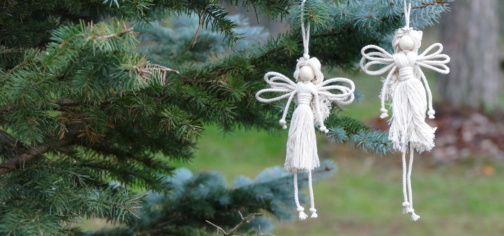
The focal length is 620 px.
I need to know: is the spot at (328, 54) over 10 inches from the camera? yes
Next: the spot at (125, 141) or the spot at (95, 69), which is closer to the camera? spot at (95, 69)
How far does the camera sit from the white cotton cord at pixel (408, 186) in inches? 24.1
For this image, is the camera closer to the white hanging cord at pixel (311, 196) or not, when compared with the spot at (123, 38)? no
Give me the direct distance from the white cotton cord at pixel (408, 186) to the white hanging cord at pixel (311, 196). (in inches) 4.0
